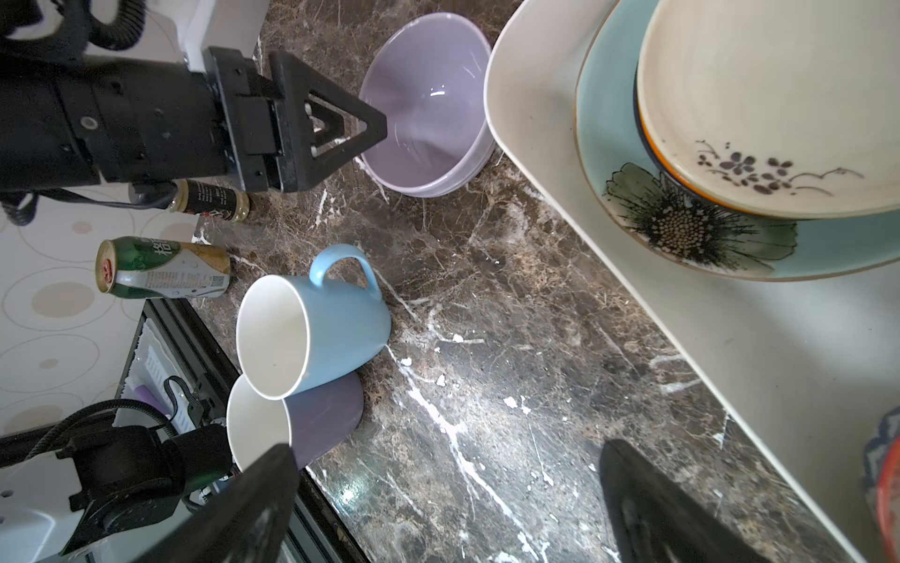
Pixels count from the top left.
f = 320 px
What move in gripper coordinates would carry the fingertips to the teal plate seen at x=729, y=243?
Right: 16.1 cm, up: 2.4 cm and forward: 10.5 cm.

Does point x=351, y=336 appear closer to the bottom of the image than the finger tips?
No.

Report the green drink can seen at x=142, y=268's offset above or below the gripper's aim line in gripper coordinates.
Down: 5.6 cm.

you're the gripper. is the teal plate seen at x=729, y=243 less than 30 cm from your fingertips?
Yes.

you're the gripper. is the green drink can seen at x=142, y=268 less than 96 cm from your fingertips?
Yes.

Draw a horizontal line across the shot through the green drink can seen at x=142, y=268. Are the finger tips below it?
Yes.

